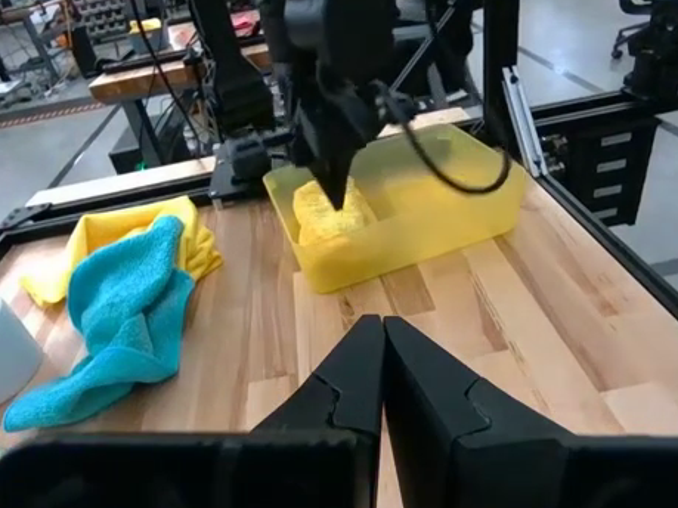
Determine whether point (x=339, y=383) is positioned at a distance of less than 3 cm from the camera. Write 1 for yes and 0 for no. Answer: 0
Compared with point (x=248, y=327), is point (x=191, y=151) closer to the camera? Write 1 for yes and 0 for no. Answer: 0
What depth does the camera see point (x=99, y=321) at (cm)? Digits only. Answer: 46.0
closer one? point (x=0, y=15) / point (x=80, y=169) Answer: point (x=80, y=169)
What's the length of the vector from point (x=191, y=151) to point (x=339, y=383) (cm)? Digits only. Answer: 227.4
What's the spatial distance between point (x=0, y=15) and point (x=99, y=321) (cm)? Digits only. Answer: 606.8
